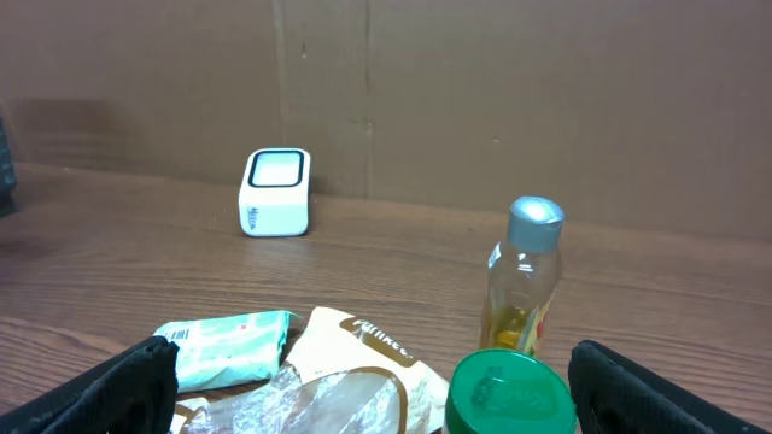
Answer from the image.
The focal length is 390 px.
If you measured straight from the white barcode scanner at pixel 274,185 to the teal packet at pixel 232,345 with a ruler, what would you get?
A: 0.385 m B: 0.878 m C: 0.581 m D: 0.255 m
-> D
What's the minimum gripper opening that fits around the white barcode scanner?
A: 0.088 m B: 0.173 m C: 0.340 m D: 0.045 m
-> A
depth from camera for the teal packet
A: 1.040 m B: 0.312 m C: 0.570 m D: 0.171 m
-> B
